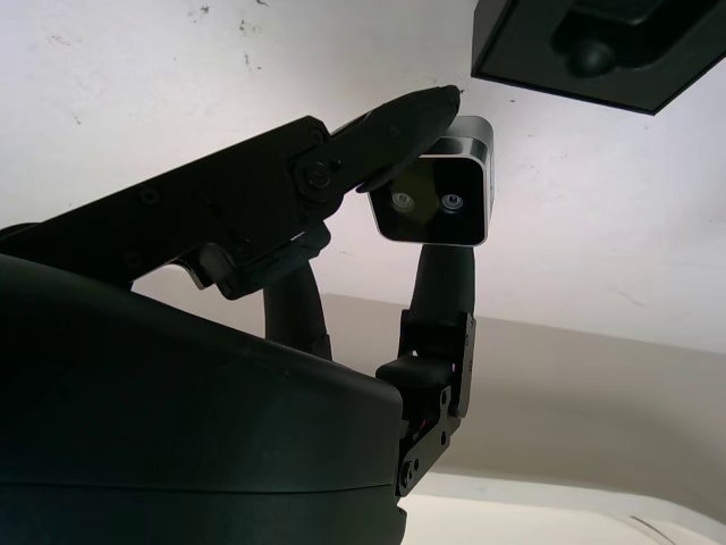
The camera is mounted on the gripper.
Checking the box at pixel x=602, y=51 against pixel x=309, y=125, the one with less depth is pixel x=309, y=125.
